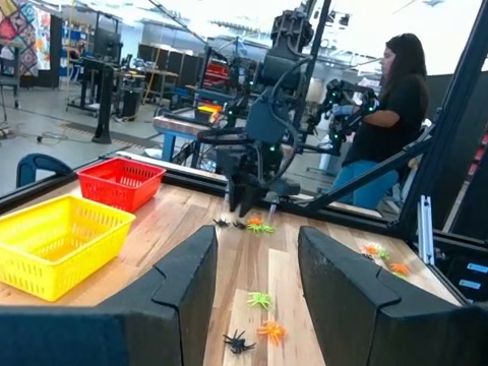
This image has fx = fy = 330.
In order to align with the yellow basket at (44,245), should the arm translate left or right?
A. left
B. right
A. left
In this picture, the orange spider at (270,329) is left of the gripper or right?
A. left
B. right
B. right
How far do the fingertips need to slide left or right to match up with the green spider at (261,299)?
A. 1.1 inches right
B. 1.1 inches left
A. 1.1 inches right
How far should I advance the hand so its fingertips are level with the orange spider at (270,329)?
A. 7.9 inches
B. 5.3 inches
A. 7.9 inches
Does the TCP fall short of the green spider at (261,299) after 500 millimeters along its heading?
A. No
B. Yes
A. No
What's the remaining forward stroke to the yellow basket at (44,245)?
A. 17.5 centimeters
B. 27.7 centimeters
B. 27.7 centimeters
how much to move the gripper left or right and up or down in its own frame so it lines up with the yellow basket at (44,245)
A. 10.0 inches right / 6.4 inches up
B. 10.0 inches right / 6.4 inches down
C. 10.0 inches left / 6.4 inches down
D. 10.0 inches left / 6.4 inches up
C. 10.0 inches left / 6.4 inches down
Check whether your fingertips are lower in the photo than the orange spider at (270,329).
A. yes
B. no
B. no
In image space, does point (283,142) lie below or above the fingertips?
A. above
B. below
A. above
